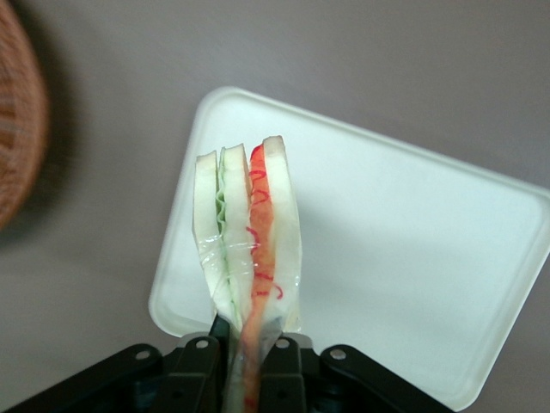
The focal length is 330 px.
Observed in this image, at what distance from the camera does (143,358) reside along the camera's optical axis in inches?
4.20

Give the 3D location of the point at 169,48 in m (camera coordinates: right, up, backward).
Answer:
(-0.102, 0.154, -0.315)

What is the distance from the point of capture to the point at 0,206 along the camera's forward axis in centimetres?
28.7

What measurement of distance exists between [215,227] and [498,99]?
1.049ft

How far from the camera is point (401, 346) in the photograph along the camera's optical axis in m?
0.370

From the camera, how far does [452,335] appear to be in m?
0.368

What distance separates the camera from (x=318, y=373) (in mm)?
107

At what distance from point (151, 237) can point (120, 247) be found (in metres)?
0.035

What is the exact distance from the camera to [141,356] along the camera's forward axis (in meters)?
0.107

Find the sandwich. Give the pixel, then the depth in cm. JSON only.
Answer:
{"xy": [250, 233], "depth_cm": 14.7}

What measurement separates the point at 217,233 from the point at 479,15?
329 millimetres

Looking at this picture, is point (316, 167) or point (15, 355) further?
point (15, 355)

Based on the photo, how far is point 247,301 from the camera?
13.4 centimetres

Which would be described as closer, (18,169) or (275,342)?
(275,342)

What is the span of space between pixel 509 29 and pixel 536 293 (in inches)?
10.68

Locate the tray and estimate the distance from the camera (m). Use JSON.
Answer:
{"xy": [404, 259], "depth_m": 0.351}

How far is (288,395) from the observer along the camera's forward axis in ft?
0.278

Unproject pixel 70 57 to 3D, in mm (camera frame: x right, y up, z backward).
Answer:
(-197, 146, -315)

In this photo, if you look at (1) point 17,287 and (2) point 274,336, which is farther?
(1) point 17,287
